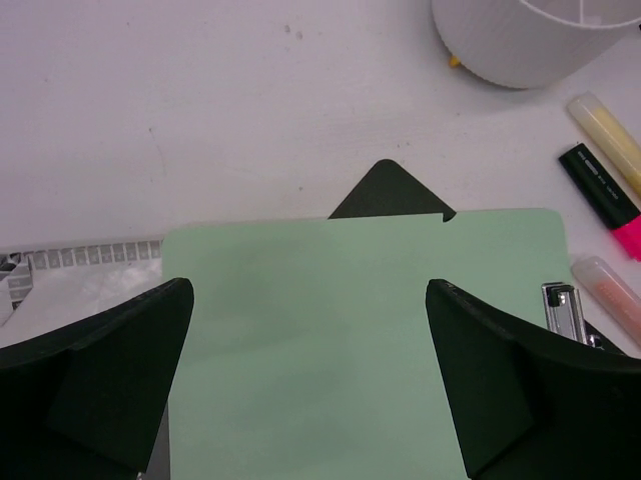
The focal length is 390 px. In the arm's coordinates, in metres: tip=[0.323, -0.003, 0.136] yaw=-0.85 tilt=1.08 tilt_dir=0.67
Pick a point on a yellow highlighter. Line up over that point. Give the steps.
Yellow highlighter: pixel (604, 129)
Going straight down, the gripper lands at: (299, 303)
Error right in the image: about 0.249 m
Error up in the image: about 0.142 m
Image right, in the arm's axes = (cos(yaw), sin(yaw)) = (cos(-0.85), sin(-0.85)) = (0.660, -0.751)
Image up, in the arm's axes = (-sin(yaw), cos(yaw)) = (0.751, 0.660)
Move = error right * image right + error up * image up = 0.249 * (0.660, -0.751) + 0.142 * (0.751, 0.660) = (0.271, -0.093) m
Goal = tip + move = (0.323, -0.003) + (0.271, -0.093) = (0.594, -0.096) m
Distance to move = sqrt(0.271^2 + (-0.093)^2) = 0.287 m
Lined up already (within 0.02 m)? 0.287 >= 0.02, so no
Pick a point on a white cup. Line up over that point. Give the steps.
White cup: pixel (519, 44)
Going straight down, the gripper lands at: (299, 303)
Error right in the image: about 0.145 m
Error up in the image: about 0.172 m
Image right, in the arm's axes = (cos(yaw), sin(yaw)) = (cos(-0.85), sin(-0.85)) = (0.660, -0.751)
Image up, in the arm's axes = (-sin(yaw), cos(yaw)) = (0.751, 0.660)
Move = error right * image right + error up * image up = 0.145 * (0.660, -0.751) + 0.172 * (0.751, 0.660) = (0.225, 0.005) m
Goal = tip + move = (0.323, -0.003) + (0.225, 0.005) = (0.548, 0.002) m
Distance to move = sqrt(0.225^2 + 0.005^2) = 0.225 m
Lined up already (within 0.02 m)? 0.225 >= 0.02, so no
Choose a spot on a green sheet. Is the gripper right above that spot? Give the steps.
Green sheet: pixel (307, 377)
Going straight down, the gripper lands at: (299, 303)
Error right in the image: about 0.006 m
Error up in the image: about -0.049 m
Image right, in the arm's axes = (cos(yaw), sin(yaw)) = (cos(-0.85), sin(-0.85)) = (0.660, -0.751)
Image up, in the arm's axes = (-sin(yaw), cos(yaw)) = (0.751, 0.660)
Move = error right * image right + error up * image up = 0.006 * (0.660, -0.751) + (-0.049) * (0.751, 0.660) = (-0.033, -0.037) m
Goal = tip + move = (0.323, -0.003) + (-0.033, -0.037) = (0.290, -0.040) m
Distance to move = sqrt((-0.033)^2 + (-0.037)^2) = 0.050 m
Lined up (within 0.02 m)? 0.050 >= 0.02, so no
